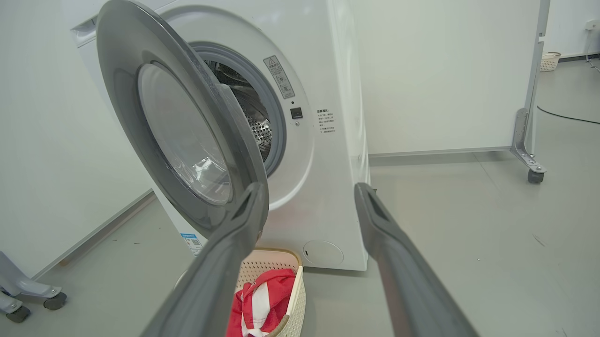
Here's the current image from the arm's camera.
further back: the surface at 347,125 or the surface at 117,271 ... The surface at 117,271
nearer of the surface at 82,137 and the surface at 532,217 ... The surface at 532,217
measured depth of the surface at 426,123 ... 929 millimeters
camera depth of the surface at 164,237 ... 1030 millimeters
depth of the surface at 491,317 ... 466 millimeters
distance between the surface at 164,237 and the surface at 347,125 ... 985 millimeters
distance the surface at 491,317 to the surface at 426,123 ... 718 millimeters
